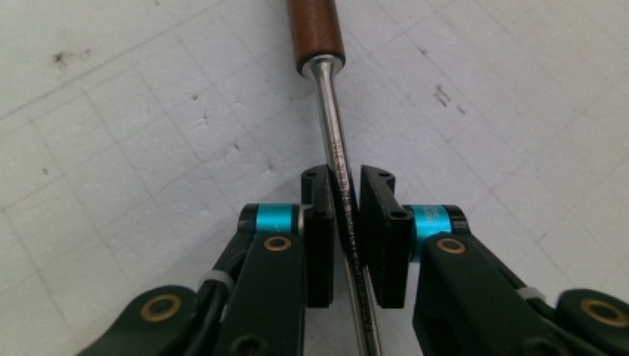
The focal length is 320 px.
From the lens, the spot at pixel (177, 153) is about 0.114 metres away.
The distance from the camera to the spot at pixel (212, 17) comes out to 0.130 metres.
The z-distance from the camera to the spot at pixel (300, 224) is 0.076 metres.
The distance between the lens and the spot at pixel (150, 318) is 0.053 metres.
